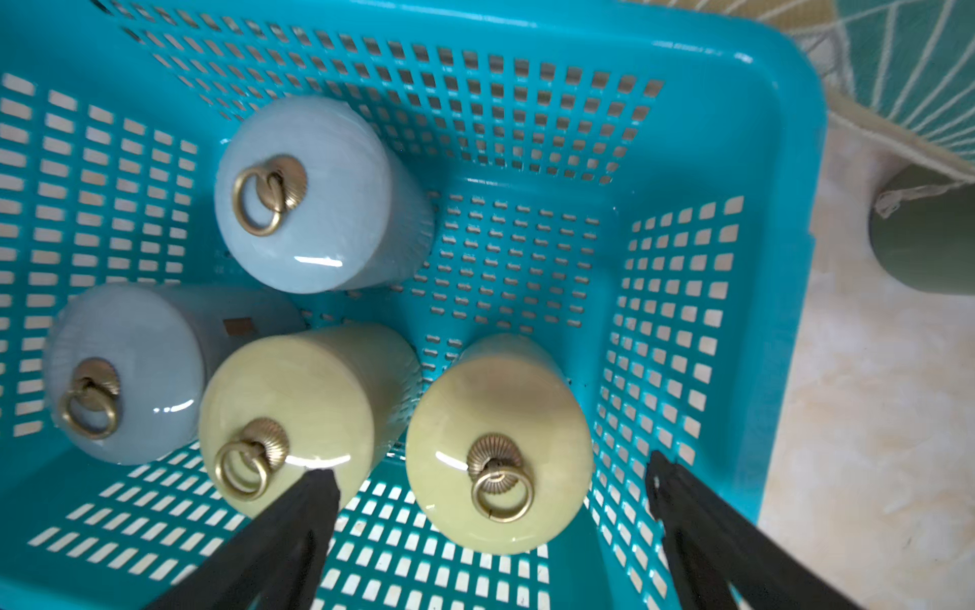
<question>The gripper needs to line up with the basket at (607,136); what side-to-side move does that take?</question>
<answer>right by 6 centimetres</answer>
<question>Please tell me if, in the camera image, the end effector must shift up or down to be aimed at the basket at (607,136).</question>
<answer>up</answer>
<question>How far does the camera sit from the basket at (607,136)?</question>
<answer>about 17 centimetres</answer>
